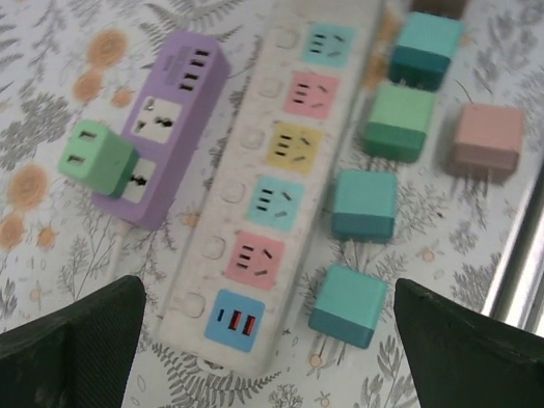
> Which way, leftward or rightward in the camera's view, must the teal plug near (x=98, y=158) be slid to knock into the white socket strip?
rightward
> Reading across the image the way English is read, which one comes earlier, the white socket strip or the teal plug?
the teal plug
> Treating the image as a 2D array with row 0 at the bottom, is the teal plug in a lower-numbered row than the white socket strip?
yes
